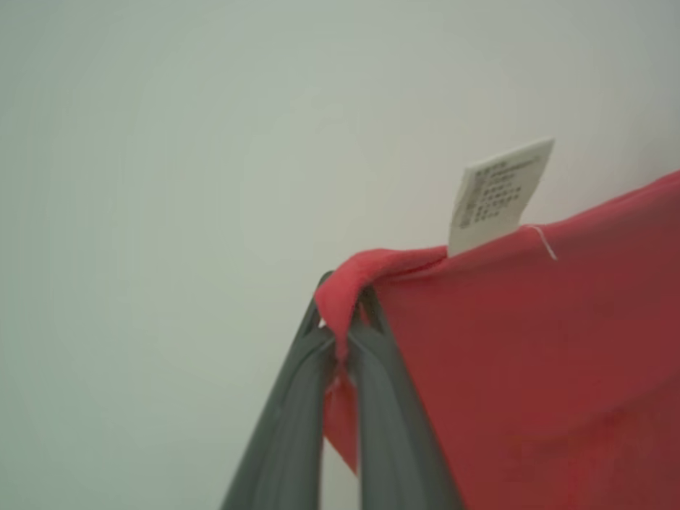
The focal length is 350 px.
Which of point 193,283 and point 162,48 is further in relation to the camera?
point 162,48

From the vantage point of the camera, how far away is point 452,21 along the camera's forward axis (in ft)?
1.48

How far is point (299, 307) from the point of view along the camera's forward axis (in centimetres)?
27.0

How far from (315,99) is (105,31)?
225 mm

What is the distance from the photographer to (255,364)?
260 millimetres

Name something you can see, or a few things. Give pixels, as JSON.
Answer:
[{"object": "white care label", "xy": [498, 191]}, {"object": "red garment", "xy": [583, 343]}]

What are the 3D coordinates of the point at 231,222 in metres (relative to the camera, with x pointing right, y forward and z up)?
(-0.110, 0.357, 0.033)

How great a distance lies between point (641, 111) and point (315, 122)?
46.9 centimetres

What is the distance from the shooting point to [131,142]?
0.36m

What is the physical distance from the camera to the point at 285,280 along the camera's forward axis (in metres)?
0.27

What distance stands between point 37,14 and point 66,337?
0.35m

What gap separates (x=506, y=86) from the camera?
18.29 inches

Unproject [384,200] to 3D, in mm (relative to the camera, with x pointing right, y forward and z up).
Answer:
(52, 412, 63)

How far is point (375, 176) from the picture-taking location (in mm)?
412

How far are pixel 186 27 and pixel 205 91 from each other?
7.1 cm

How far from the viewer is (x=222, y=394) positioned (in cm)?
25.3

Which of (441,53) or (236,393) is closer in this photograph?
(236,393)
